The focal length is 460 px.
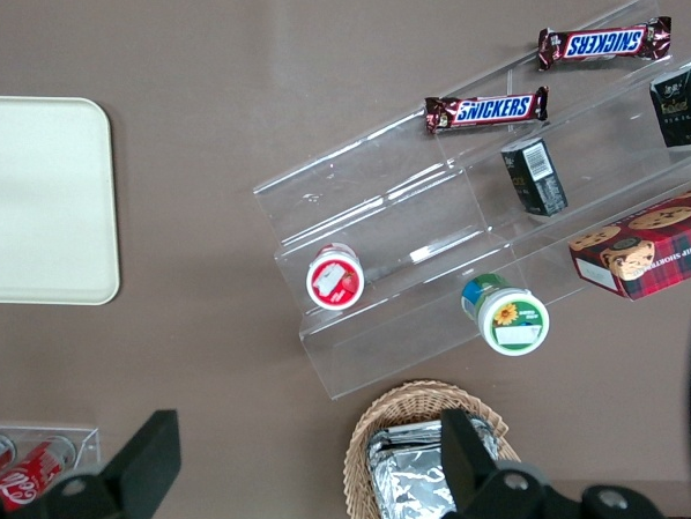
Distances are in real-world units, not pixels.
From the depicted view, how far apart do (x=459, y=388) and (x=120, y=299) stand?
0.46 meters

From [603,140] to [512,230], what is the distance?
14.9 centimetres

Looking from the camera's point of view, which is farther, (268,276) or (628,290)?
(268,276)

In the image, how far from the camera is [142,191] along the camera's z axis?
1.878ft

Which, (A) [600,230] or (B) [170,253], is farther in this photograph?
(B) [170,253]

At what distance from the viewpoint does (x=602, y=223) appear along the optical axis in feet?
1.82

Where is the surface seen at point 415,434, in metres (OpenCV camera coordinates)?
(0.086, 0.215, 0.567)

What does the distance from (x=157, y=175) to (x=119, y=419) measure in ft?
1.11

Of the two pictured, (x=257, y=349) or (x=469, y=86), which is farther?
(x=257, y=349)

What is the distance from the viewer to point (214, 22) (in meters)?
0.53

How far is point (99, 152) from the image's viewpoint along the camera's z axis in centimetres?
56.3

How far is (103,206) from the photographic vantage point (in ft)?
1.89

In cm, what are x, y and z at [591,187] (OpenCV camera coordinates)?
(29.8, -8.7, 56.0)

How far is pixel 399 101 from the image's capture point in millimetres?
549

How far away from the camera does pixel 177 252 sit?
0.59 m

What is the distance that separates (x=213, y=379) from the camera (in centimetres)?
61.9

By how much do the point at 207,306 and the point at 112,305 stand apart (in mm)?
123
